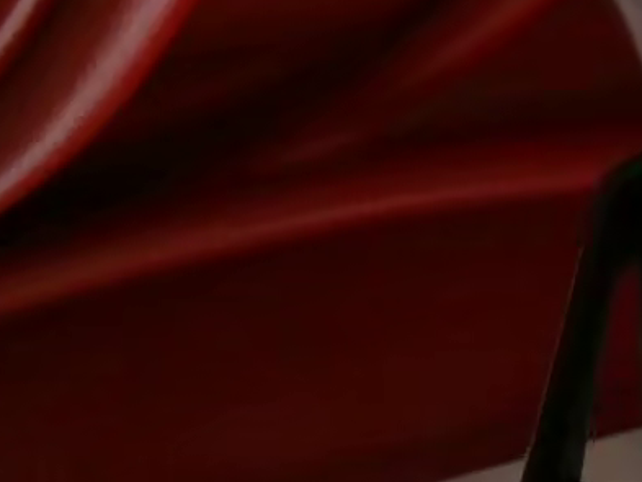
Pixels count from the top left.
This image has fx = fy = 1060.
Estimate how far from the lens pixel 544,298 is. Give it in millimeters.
371
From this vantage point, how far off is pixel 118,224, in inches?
13.7
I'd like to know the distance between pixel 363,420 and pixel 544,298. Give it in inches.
3.0
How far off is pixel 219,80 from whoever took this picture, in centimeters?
35.8
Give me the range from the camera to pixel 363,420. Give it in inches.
14.6
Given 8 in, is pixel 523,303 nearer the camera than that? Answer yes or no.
No.
